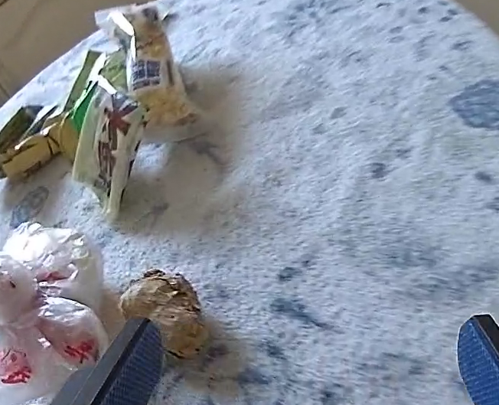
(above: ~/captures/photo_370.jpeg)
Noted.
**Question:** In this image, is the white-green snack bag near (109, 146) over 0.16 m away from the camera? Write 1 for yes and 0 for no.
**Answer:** 1

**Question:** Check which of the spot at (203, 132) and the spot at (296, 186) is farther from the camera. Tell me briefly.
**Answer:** Probably the spot at (203, 132).

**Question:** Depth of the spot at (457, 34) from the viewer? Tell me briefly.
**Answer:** Roughly 0.253 m from the viewpoint.

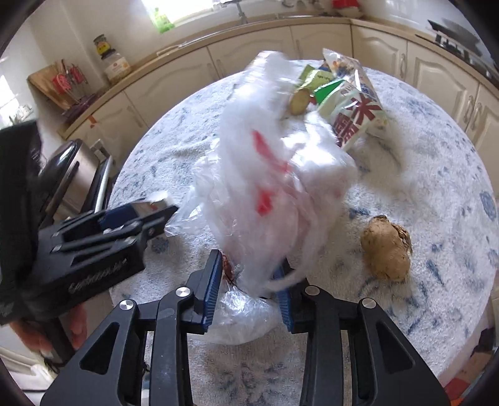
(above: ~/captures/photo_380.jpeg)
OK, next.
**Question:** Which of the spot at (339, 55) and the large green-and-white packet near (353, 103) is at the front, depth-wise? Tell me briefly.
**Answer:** Closer: the large green-and-white packet near (353, 103)

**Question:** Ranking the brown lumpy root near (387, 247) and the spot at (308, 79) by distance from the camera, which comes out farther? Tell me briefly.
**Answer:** The spot at (308, 79) is further.

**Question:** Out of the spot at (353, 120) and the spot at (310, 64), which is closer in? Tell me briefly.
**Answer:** That would be the spot at (353, 120).

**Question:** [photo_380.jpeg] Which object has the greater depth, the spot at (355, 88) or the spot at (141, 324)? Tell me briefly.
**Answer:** The spot at (355, 88) is more distant.

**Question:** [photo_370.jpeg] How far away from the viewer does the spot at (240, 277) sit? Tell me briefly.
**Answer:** Roughly 0.202 m from the viewpoint.

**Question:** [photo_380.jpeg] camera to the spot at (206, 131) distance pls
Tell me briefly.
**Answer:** That's 0.234 m.

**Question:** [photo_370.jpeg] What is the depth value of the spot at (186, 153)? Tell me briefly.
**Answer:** Somewhere near 0.278 m.

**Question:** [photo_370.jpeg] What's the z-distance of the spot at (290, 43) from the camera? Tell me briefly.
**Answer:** 0.315 m, roughly.

